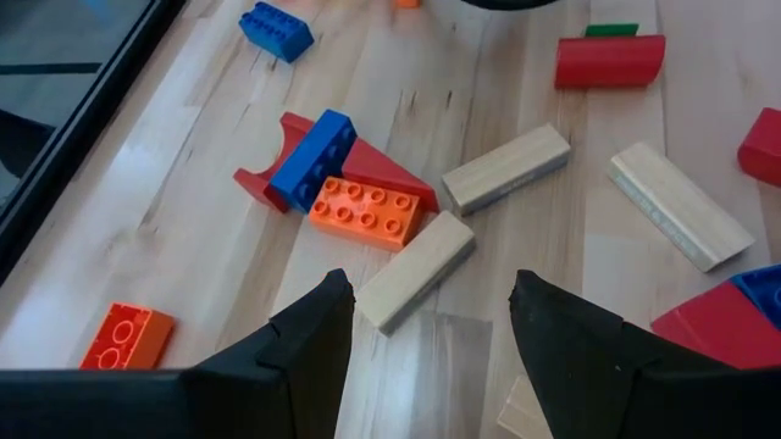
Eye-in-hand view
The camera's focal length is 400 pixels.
Assuming grippers parked at each side edge of the image and the closer one picks things up, will the left gripper pick up the red block at (614, 61)?
no

Of the orange block at (370, 214) and the red block at (614, 61), how many sit further left in the photo than the red block at (614, 61): none or one?
one

